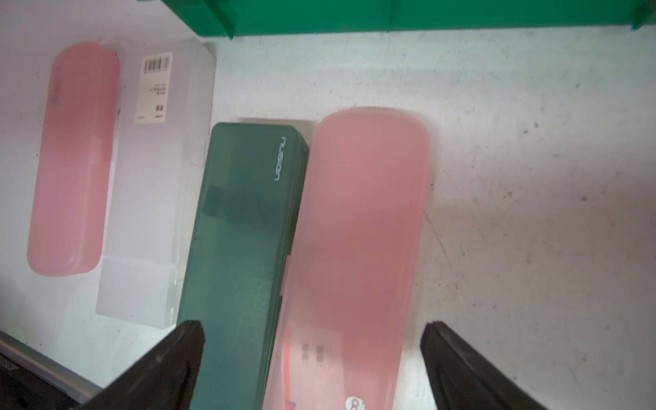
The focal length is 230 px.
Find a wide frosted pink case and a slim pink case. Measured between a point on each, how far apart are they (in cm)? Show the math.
Wide frosted pink case: pixel (352, 261), depth ≈ 14.4 cm
Slim pink case: pixel (65, 245), depth ≈ 21.0 cm
Difference in the image plane ≈ 25.3 cm
Depth difference = 21.0 - 14.4 = 6.6 cm
Distance = sqrt(difference in the image plane^2 + depth difference^2) = sqrt(25.3^2 + 6.6^2) = 26.1 cm
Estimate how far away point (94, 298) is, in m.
0.21
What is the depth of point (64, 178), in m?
0.22
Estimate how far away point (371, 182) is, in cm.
14.6
